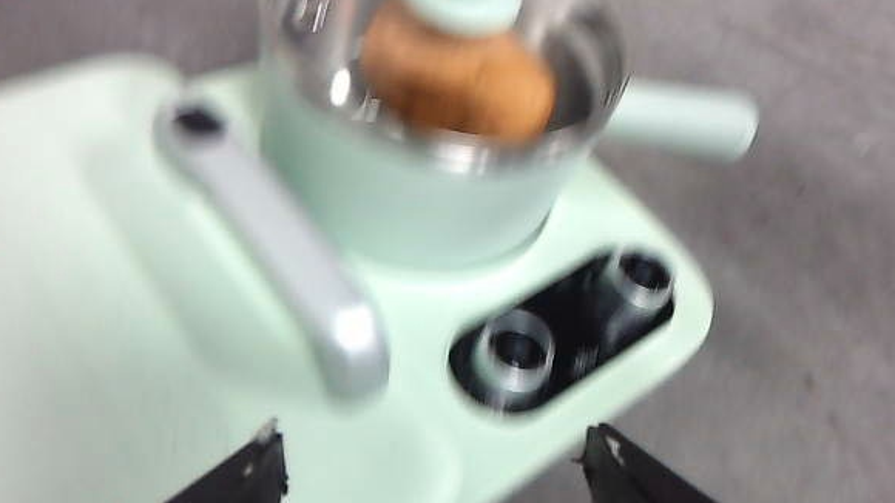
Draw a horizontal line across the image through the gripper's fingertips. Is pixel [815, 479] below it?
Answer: yes
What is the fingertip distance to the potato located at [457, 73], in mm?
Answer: 201 millimetres
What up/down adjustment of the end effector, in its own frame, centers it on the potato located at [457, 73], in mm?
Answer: up: 50 millimetres
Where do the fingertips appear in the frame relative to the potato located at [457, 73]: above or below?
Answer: below
